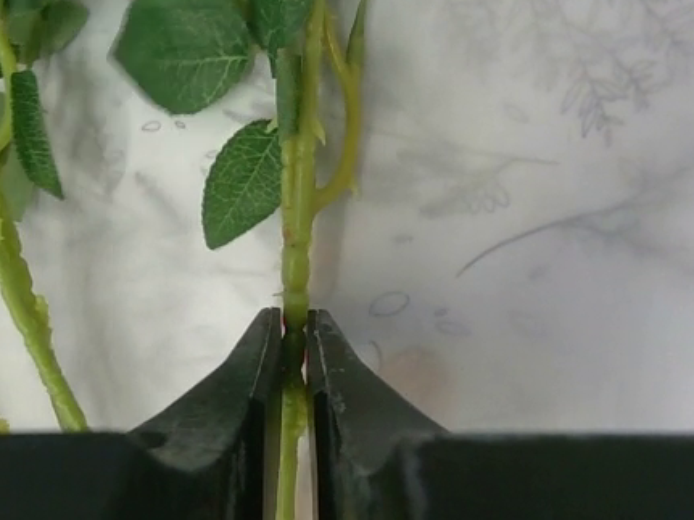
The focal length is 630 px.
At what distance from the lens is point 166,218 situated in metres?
0.164

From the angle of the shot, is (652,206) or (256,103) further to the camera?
(256,103)

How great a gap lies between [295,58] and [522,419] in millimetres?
91

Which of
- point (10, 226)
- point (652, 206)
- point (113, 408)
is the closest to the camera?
point (652, 206)

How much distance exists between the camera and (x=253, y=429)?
8.9cm

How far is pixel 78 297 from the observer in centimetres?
17.5

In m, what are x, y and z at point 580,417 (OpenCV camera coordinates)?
(0.049, 0.033, 0.136)

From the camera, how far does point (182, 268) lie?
0.164 metres

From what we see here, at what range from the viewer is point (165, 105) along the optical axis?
0.147 m

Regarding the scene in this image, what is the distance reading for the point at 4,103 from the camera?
0.153 metres

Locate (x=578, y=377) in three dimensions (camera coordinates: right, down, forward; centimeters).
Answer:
(4.8, 2.4, 13.6)

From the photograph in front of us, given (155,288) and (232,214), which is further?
(155,288)

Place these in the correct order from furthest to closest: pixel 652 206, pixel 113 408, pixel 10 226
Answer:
pixel 113 408 → pixel 10 226 → pixel 652 206

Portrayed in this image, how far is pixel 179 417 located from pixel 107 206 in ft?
0.340

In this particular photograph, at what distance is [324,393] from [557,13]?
91 millimetres

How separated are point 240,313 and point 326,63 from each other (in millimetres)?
65

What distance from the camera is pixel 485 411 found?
0.467ft

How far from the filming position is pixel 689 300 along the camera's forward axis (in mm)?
128

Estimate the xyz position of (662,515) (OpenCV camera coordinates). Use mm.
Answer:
(15, 13, 32)

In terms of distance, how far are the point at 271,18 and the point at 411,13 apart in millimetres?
32

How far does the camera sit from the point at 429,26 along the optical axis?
0.139 m

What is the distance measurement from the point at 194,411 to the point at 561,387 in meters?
0.084
